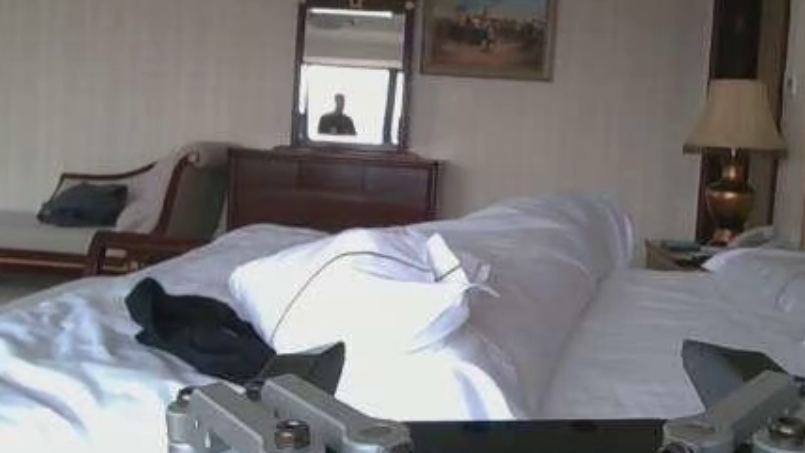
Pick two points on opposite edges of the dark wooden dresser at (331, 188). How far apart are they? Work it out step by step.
Actual span ≈ 114.0 cm
Endpoints: (231, 187), (437, 191)
Span in pixels = √((437 − 231)² + (191 − 187)²) = 206 px
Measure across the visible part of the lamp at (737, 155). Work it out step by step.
Actual span ≈ 56.2 cm
Endpoints: (716, 82), (752, 208)
Span in pixels = √((752 − 716)² + (208 − 82)²) = 131 px
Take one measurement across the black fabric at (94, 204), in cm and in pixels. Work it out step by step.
Actual span ≈ 41.0 cm
Endpoints: (46, 204), (125, 204)
Span in pixels = 125 − 46 = 79 px
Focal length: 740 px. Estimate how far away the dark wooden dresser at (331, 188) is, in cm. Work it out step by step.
Depth = focal length × actual span / span in pixels = 740 × 114.0 / 206 = 409.5 cm
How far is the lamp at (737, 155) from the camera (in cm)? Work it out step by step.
Depth = focal length × actual span / span in pixels = 740 × 56.2 / 131 = 317.5 cm
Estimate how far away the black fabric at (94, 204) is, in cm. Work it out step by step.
Depth = focal length × actual span / span in pixels = 740 × 41.0 / 79 = 384.1 cm
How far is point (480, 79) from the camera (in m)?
4.50
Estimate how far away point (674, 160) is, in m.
4.50
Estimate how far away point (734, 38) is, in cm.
425.7
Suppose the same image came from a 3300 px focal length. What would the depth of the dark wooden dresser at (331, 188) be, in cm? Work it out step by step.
Depth = focal length × actual span / span in pixels = 3300 × 114.0 / 206 = 1826.2 cm
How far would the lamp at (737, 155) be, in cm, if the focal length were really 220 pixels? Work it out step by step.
Depth = focal length × actual span / span in pixels = 220 × 56.2 / 131 = 94.4 cm
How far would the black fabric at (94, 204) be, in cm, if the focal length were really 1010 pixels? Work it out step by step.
Depth = focal length × actual span / span in pixels = 1010 × 41.0 / 79 = 524.2 cm
